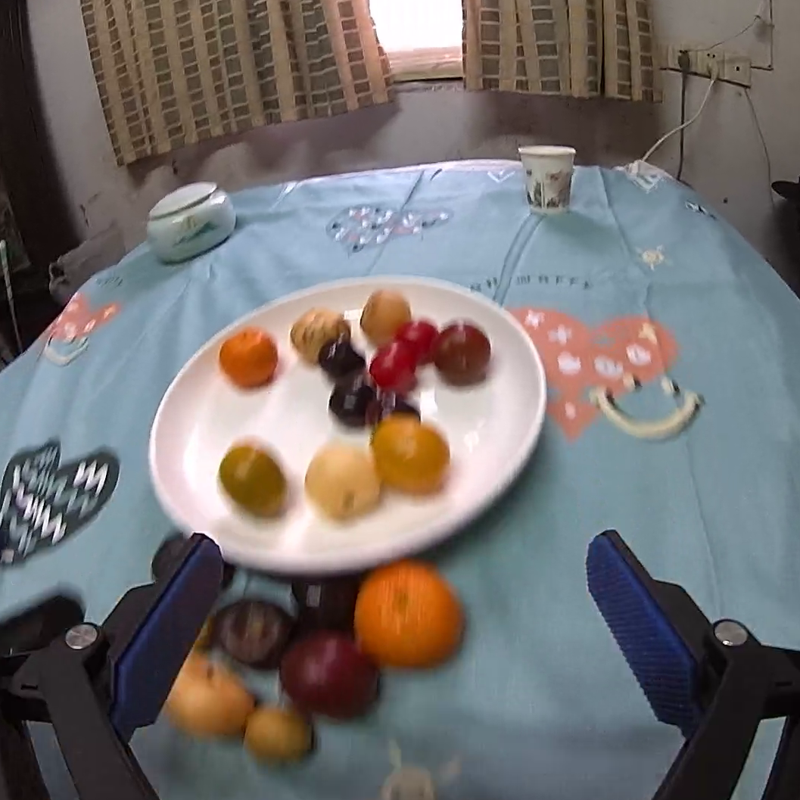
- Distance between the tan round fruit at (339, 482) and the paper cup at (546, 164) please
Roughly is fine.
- 18 inches.
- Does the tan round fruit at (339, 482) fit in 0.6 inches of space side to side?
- No.
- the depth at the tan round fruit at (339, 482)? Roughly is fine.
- 9 inches.
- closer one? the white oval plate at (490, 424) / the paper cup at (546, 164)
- The white oval plate.
